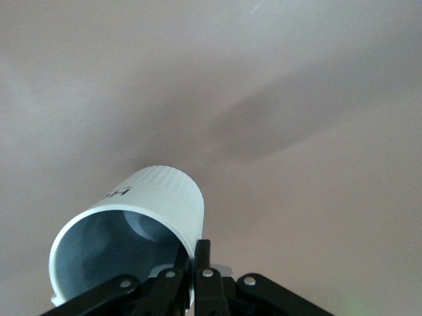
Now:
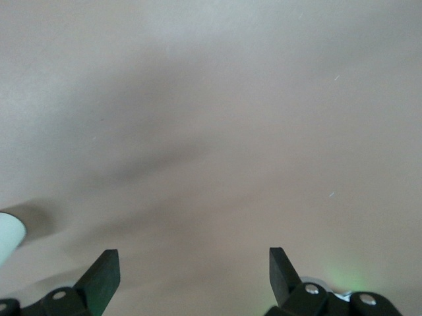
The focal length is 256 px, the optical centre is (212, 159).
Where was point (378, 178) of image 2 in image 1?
out of view
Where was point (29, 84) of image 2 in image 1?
[80, 65]
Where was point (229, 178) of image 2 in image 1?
[322, 180]
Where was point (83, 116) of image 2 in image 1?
[143, 104]
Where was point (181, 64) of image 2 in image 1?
[272, 27]
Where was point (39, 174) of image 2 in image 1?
[90, 177]
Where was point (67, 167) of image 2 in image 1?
[122, 169]
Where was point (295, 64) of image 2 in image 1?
out of view
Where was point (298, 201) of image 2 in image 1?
[412, 209]
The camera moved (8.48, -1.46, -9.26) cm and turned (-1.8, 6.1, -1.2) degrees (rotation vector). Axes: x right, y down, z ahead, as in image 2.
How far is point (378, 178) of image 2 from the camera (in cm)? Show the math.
In image 1: out of view, so can't triangulate
Estimated depth ~ 48.2 cm
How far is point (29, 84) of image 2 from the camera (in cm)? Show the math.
In image 1: (80, 65)
Lens distortion: small
Without the rotation = (80, 65) rotated by (1.8, -6.1, 1.2) degrees = (44, 46)
Parallax in y = 46 - 84 = -38 px
Pixels from centre = 46 - 159 = -113 px
Depth = (focal length * move down - pixels from centre * move ahead) / parallax = (256 * (-1.46) - (-113) * (-9.26)) / (-38) = (-373.76 - 1046.38) / (-38) = -1420.14 / (-38) = 37.4 cm
